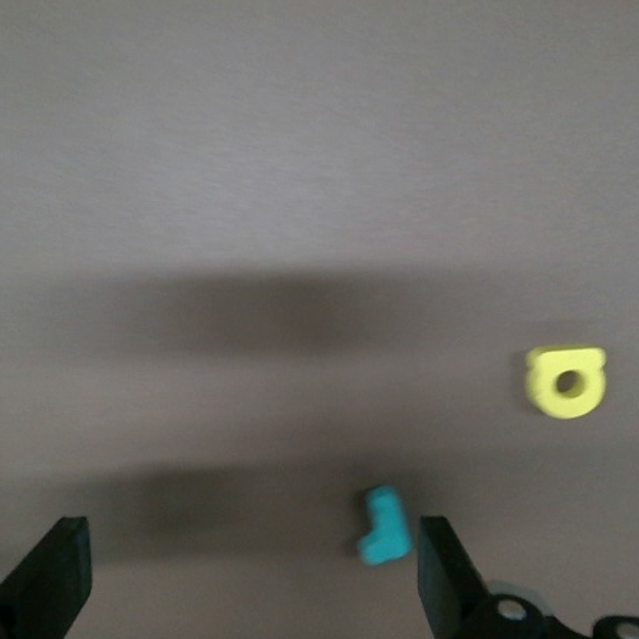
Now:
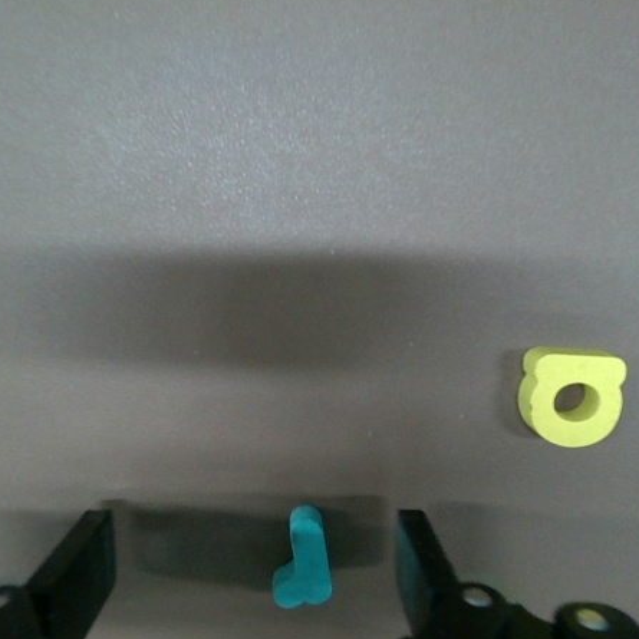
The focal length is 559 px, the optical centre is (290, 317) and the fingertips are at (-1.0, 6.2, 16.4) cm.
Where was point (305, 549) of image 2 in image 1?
[385, 519]
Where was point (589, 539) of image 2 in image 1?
[592, 487]
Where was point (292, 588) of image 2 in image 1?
[377, 549]
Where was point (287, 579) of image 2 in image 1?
[372, 543]
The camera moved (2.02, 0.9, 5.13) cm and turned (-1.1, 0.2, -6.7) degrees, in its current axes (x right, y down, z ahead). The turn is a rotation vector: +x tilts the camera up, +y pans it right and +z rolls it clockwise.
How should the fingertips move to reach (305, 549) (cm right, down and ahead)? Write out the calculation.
Match in image 1: (385, 519)
Lens distortion: small
Without the rotation = (385, 519) rotated by (1.1, -0.2, 6.7) degrees = (359, 516)
Parallax in x = 359 - 305 = 54 px
Pixels from centre = 359 - 290 = 69 px
Depth = (focal length · move right - pixels from centre · move ahead) / parallax = (559 · 2.02 - 69 · 5.13) / 54 = (1129.18 - 353.97) / 54 = 775.21 / 54 = 14.4 cm
Right of the camera = (x - centre x) · depth / focal length = (305 - 290) · 14.4 / 559 = 0.4 cm
Down from the camera = (y - centre y) · depth / focal length = (549 - 317) · 14.4 / 559 = 6.0 cm
Offset = (right, down, depth) - fingertips = (0.4, 6.0, 14.4) - (-1.0, 6.2, 16.4) = (1.4, -0.2, -2.0) cm
Would closing now pinch that exact spot? yes
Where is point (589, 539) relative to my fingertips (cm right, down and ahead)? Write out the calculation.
Match in image 1: (592, 487)
Lens distortion: small
Without the rotation = (592, 487) rotated by (1.1, -0.2, 6.7) degrees = (567, 509)
Parallax in y = 509 - 539 = -30 px
Pixels from centre = 509 - 317 = 192 px
Depth = (focal length · move down - pixels from centre · move ahead) / parallax = (559 · 0.9 - 192 · 5.13) / (-30) = (503.1 - 984.96) / (-30) = -481.86 / (-30) = 16.1 cm
Right of the camera = (x - centre x) · depth / focal length = (589 - 290) · 16.1 / 559 = 8.6 cm
Down from the camera = (y - centre y) · depth / focal length = (539 - 317) · 16.1 / 559 = 6.4 cm
Offset = (right, down, depth) - fingertips = (8.6, 6.4, 16.1) - (-1.0, 6.2, 16.4) = (9.6, 0.2, -0.3) cm
Would closing now pinch that exact spot? no
